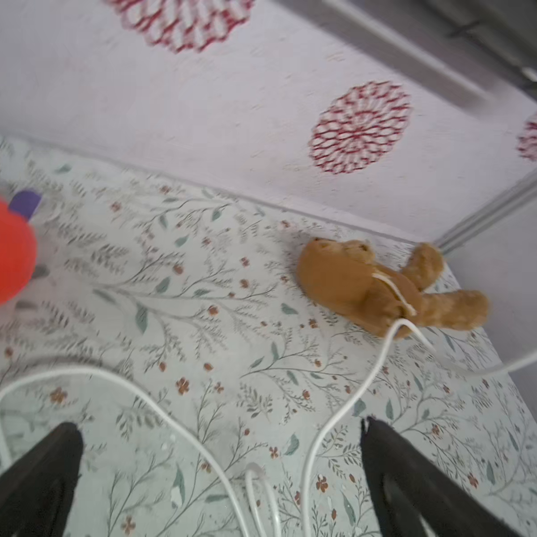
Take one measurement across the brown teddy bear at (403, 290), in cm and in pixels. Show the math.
Real size ~ 30.8 cm
Opposite edges: (298, 285), (485, 295)
Size in the image = sqrt((485 - 298)**2 + (295 - 285)**2) = 187 px
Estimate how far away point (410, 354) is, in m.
0.52
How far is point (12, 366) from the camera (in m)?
0.28
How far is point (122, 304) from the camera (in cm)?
35.6
